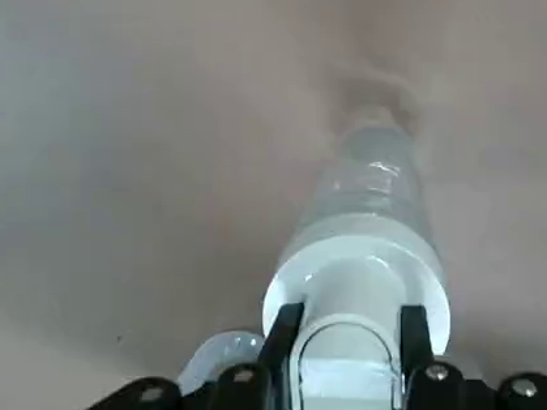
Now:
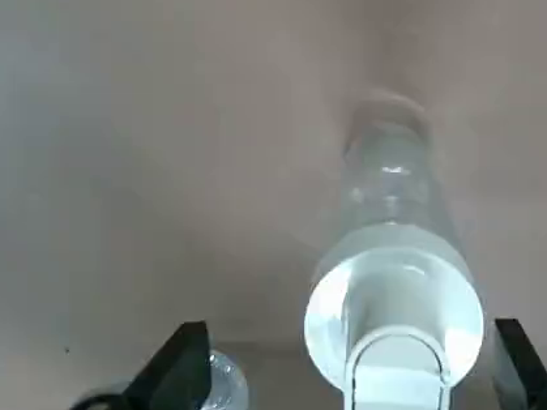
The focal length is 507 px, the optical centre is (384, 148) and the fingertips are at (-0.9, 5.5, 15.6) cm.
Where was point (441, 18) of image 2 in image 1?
[432, 1]
